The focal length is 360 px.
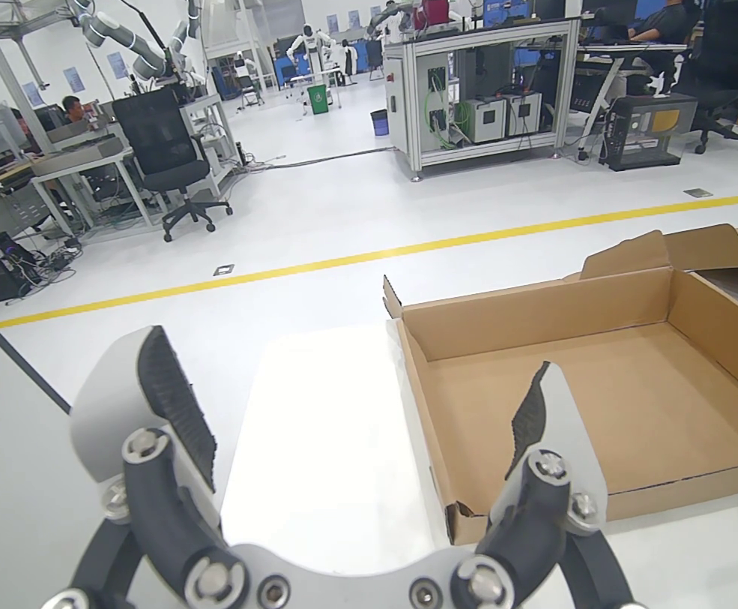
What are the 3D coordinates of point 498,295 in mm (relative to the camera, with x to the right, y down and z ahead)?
(146, -10, 414)

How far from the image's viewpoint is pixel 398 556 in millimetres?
257

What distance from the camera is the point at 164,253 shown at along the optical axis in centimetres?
269.6

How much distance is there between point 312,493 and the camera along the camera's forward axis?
1.023 ft

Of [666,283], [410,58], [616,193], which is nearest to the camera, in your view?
[666,283]

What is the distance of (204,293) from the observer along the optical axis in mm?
2077

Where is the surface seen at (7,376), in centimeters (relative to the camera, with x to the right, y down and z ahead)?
(-49.0, 9.3, 42.8)

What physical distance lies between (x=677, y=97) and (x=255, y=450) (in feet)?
12.21

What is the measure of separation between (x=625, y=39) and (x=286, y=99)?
17.084 ft

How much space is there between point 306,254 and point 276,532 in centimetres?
213.2

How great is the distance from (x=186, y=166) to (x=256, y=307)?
1651 millimetres

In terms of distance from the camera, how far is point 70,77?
428.0 cm

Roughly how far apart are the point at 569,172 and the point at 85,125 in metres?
4.32

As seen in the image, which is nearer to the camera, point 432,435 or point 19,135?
point 432,435

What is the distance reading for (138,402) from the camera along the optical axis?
0.08 m

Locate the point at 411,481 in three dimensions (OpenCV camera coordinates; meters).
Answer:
(0.040, 0.161, 0.313)

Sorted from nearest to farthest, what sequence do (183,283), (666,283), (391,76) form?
1. (666,283)
2. (183,283)
3. (391,76)

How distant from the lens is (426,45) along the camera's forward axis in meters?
2.64

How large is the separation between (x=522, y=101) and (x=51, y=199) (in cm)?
418.9

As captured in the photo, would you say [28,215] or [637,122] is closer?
[637,122]

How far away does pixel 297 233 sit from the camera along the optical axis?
8.549 feet

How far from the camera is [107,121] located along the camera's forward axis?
3306 mm

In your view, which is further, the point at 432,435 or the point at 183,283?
the point at 183,283
